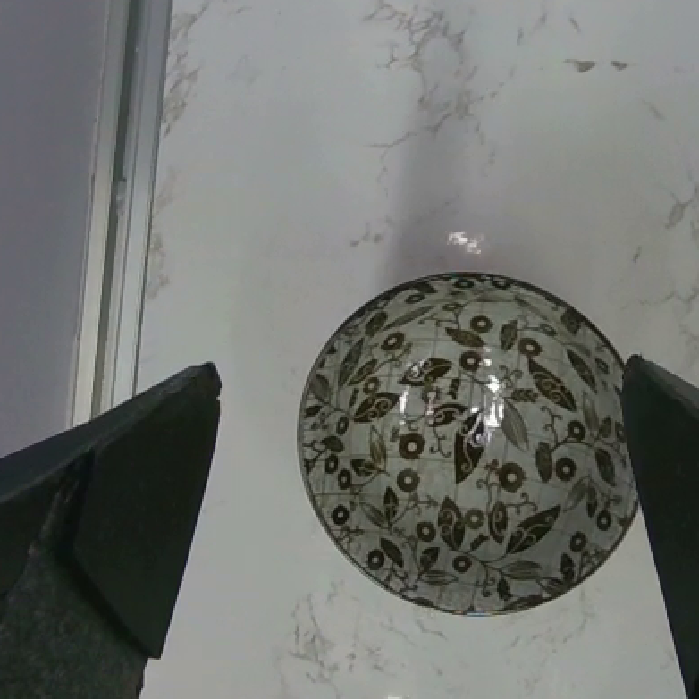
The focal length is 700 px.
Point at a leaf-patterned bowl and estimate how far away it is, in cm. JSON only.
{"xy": [462, 447], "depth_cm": 28.2}
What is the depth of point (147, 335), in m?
0.308
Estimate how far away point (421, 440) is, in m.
0.281
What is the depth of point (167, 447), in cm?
11.9
